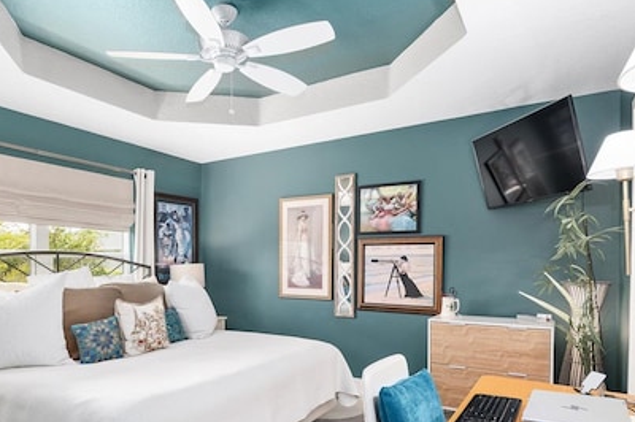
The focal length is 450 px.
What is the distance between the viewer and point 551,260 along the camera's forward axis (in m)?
3.68

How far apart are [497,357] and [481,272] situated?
0.77 metres

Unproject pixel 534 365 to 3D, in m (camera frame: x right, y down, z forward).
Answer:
(1.51, 1.11, 3.28)

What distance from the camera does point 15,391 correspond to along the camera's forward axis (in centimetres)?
195

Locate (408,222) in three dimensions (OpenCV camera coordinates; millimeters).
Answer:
(804, 127, 4214)

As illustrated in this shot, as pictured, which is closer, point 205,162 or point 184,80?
point 184,80

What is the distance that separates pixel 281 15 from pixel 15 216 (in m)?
2.53

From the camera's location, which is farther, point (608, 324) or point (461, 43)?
point (608, 324)

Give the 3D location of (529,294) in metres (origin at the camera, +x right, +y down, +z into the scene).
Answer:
(1.65, 0.68, 3.73)

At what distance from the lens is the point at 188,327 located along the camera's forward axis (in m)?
3.45

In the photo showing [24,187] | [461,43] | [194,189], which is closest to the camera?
[461,43]

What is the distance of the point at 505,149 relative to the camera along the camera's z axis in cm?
369

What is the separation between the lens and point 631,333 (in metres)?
2.61

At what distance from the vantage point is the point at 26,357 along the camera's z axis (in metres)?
2.33

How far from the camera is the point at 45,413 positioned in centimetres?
179

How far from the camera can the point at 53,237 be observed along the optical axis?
3.70m

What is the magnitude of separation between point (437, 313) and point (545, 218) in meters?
1.13

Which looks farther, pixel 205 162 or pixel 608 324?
pixel 205 162

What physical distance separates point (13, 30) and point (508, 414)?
11.0ft

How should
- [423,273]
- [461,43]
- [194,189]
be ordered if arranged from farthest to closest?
1. [194,189]
2. [423,273]
3. [461,43]

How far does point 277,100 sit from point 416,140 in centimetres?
131

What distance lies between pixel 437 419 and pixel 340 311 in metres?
2.64

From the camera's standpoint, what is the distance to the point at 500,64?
10.2 ft
